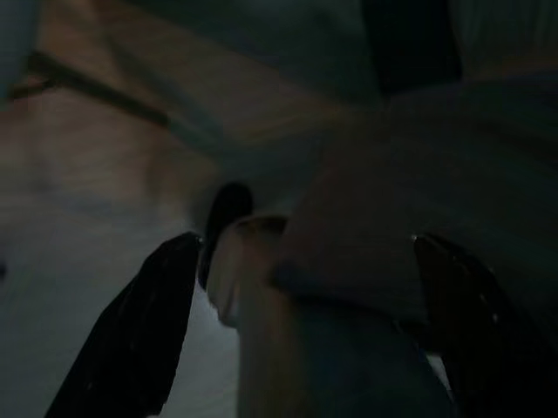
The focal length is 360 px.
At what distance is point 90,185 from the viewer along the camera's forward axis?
0.559m

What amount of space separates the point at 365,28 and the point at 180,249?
0.649 metres

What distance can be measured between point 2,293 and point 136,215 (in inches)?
9.18

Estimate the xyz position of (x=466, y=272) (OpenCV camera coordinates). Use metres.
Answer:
(0.045, 0.015, 0.086)

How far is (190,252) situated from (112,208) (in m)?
0.527

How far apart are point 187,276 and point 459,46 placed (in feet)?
1.576

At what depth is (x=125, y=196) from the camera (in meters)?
0.569

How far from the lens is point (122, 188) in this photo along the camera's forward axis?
0.567 metres

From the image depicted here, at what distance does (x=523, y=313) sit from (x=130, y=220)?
579 millimetres

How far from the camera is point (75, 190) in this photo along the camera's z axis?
1.825 ft

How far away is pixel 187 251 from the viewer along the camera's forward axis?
98 millimetres

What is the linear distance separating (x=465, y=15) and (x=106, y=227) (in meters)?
0.582

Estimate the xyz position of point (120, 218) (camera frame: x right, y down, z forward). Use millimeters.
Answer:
(-259, 15, 569)

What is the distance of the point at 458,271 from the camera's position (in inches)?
3.49

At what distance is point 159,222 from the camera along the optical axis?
22.78 inches

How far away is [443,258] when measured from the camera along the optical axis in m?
0.095

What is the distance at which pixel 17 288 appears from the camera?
1.803 feet

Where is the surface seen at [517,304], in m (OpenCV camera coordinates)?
(0.051, 0.021, 0.076)
